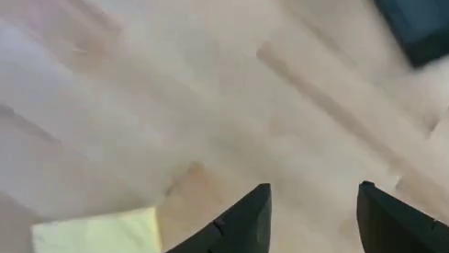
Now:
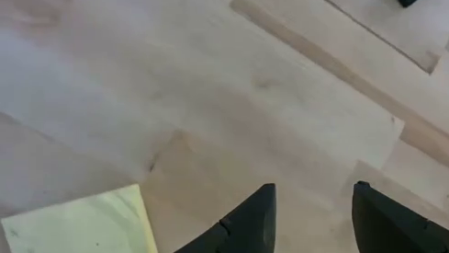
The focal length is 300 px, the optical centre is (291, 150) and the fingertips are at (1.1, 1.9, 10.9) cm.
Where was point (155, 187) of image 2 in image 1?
[171, 211]
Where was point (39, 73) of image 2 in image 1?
[81, 100]
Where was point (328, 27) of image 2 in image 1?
[342, 82]
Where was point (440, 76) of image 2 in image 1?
[439, 137]
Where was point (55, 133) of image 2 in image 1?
[87, 154]
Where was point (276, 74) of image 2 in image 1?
[292, 123]
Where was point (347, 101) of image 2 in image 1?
[352, 152]
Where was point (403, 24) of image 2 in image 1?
[410, 85]
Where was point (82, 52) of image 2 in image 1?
[121, 85]
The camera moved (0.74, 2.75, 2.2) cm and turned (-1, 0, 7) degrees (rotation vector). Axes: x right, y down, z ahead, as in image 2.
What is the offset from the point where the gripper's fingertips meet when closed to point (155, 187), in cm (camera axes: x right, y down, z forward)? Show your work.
Same point in image 1: (171, 211)
Lens distortion: small
With the camera's turn undone = (171, 211) rotated by (1, 0, -7) degrees = (179, 220)
Shift in y = 220 - 187 = 33 px
Pixels from centre = 220 - 150 = 70 px
Depth = (focal length × move down - pixels from centre × move ahead) / shift = (300 × 2.75 - 70 × 2.2) / 33 = (825 - 154) / 33 = 671 / 33 = 20.3 cm
Right of the camera = (x - centre x) × depth / focal length = (155 - 291) × 20.3 / 300 = -9.2 cm
Down from the camera = (y - centre y) × depth / focal length = (187 - 150) × 20.3 / 300 = 2.5 cm
From the fingertips = (right, down, depth) - fingertips = (-9.2, 2.5, 20.3) - (1.1, 1.9, 10.9) = (-10.3, 0.6, 9.4) cm
Between the fingers? no
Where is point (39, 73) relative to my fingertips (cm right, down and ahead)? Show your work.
Same point in image 1: (81, 100)
Lens distortion: small
With the camera's turn undone = (81, 100) rotated by (1, 0, -7) degrees = (76, 121)
Shift in y = 121 - 73 = 48 px
Pixels from centre = 121 - 150 = -29 px
Depth = (focal length × move down - pixels from centre × move ahead) / shift = (300 × 2.75 - (-29) × 2.2) / 48 = (825 - (-63.8)) / 48 = 888.8 / 48 = 18.5 cm
Right of the camera ≈ -15.8 cm
Down from the camera ≈ -4.8 cm
From the fingertips = (right, down, depth) - fingertips = (-15.8, -4.8, 18.5) - (1.1, 1.9, 10.9) = (-16.9, -6.7, 7.6) cm
Between the fingers? no
